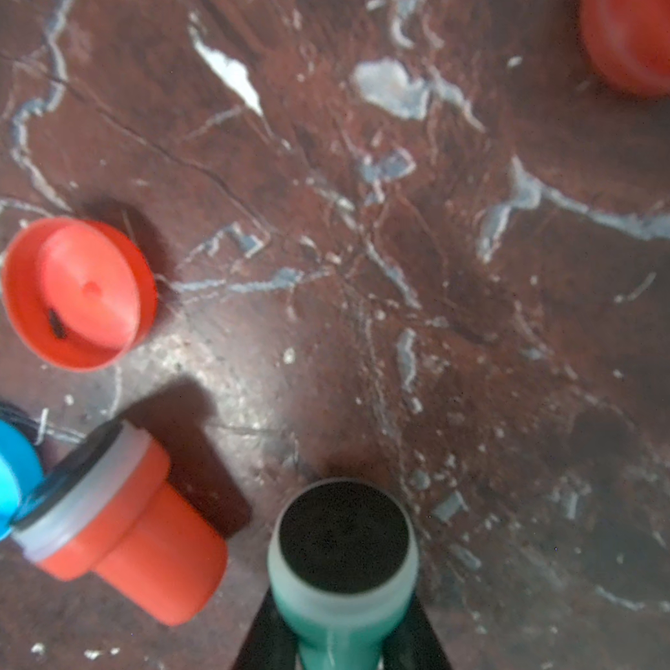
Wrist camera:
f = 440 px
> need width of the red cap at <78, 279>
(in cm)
2.8 centimeters.
